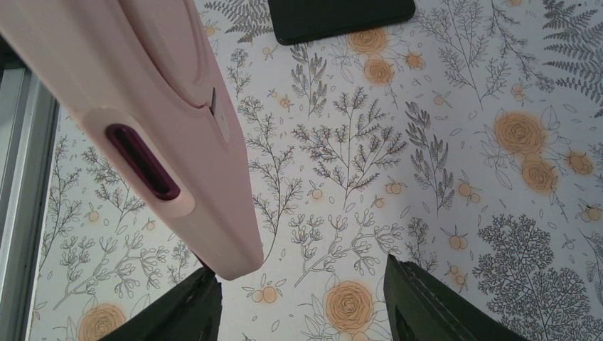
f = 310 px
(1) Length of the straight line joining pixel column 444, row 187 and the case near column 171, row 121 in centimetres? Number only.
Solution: 25.9
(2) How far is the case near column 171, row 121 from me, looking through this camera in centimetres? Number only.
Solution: 6.0
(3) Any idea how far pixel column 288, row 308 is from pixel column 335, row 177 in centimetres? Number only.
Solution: 11.7
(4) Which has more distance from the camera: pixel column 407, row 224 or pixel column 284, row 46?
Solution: pixel column 284, row 46
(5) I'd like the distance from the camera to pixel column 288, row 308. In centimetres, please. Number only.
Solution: 24.7
